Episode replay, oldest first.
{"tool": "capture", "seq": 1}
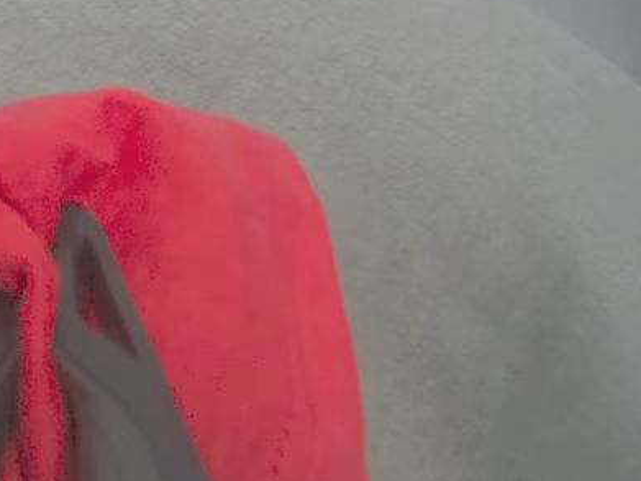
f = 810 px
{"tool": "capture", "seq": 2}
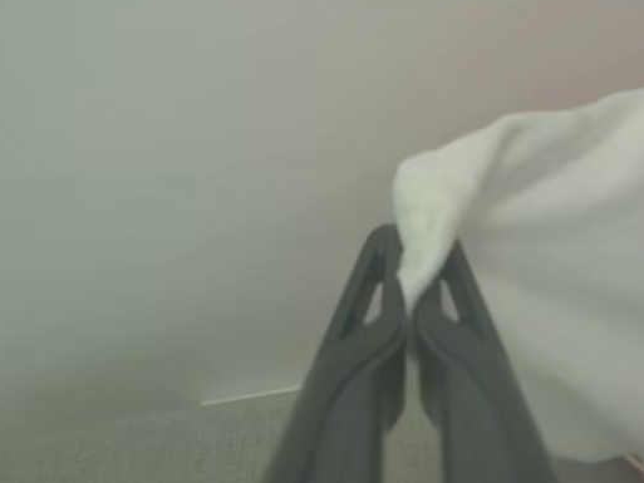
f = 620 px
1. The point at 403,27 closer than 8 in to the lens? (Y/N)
N
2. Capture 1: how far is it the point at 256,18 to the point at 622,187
Around 8.3 in.
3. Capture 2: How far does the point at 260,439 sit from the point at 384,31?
It comes to 7.3 in.
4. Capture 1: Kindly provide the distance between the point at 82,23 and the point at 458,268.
7.7 in
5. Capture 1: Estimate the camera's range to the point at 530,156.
I'd say 17.9 in.
